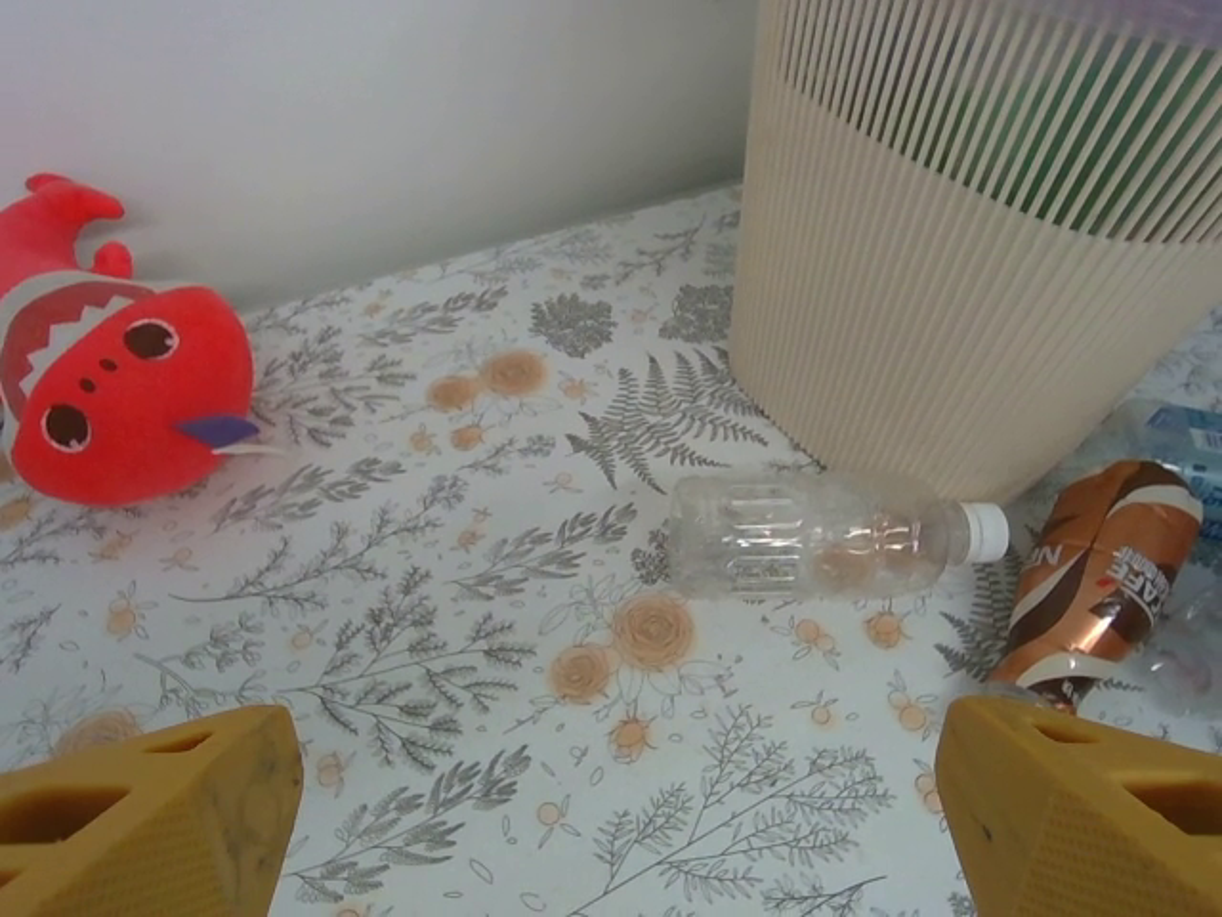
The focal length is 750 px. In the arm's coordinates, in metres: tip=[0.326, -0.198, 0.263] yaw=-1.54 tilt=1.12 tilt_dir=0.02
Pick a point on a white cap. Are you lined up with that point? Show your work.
White cap: at (986, 533)
Where the gripper would land if it went straight down: below the image
Offset right in the image ≈ 0.182 m
Offset up in the image ≈ 0.168 m
Image right, in the arm's axes = (cos(yaw), sin(yaw)) = (cos(-1.54), sin(-1.54)) = (0.031, -1.000)
Image up, in the arm's axes = (-sin(yaw), cos(yaw)) = (1.000, 0.031)
Move = offset right × image right + offset up × image up = 0.182 × (0.031, -1.000) + 0.168 × (1.000, 0.031) = (0.174, -0.177) m
New position = tip + move = (0.326, -0.198) + (0.174, -0.177) = (0.500, -0.375) m
Length of the move = √(0.174² + (-0.177)²) = 0.248 m
Lined up (within 0.02 m)? 0.248 ≥ 0.02, so no
